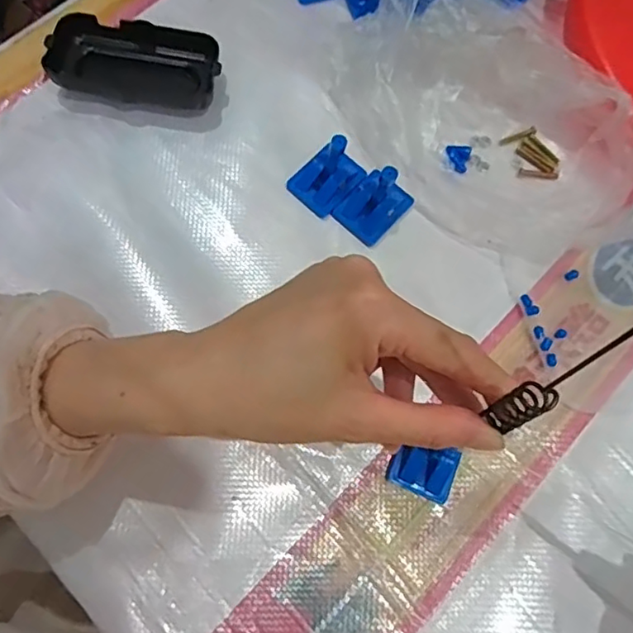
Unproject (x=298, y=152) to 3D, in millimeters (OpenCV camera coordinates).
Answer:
(-13, -111, 390)

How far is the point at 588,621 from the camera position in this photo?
32.8cm

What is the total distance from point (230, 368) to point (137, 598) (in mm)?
157

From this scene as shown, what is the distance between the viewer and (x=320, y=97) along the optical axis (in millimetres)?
400

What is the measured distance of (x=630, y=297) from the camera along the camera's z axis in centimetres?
38.2

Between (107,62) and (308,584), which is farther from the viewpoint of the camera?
(107,62)

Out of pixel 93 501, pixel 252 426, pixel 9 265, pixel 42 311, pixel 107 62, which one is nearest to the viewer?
pixel 252 426

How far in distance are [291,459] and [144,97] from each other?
0.846ft

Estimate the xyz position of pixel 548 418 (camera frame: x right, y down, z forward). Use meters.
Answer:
(0.134, 0.059, 0.356)

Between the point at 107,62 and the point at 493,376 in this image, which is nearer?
the point at 493,376

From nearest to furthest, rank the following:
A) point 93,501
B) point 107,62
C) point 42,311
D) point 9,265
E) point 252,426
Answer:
point 252,426, point 42,311, point 93,501, point 9,265, point 107,62

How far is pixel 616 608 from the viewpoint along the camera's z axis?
1.092 ft

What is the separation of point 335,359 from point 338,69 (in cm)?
23.4

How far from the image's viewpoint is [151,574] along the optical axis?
30.4cm

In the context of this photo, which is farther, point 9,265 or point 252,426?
point 9,265

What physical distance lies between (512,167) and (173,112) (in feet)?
0.76

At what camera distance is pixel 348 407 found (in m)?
0.23

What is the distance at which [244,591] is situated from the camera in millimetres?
310

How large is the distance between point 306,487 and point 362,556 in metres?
0.05

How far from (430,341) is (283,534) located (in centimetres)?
15.6

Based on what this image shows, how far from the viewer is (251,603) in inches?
12.17

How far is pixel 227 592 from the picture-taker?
0.31m

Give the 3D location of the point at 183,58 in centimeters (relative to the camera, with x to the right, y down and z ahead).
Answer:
(-9.1, -17.5, 38.3)
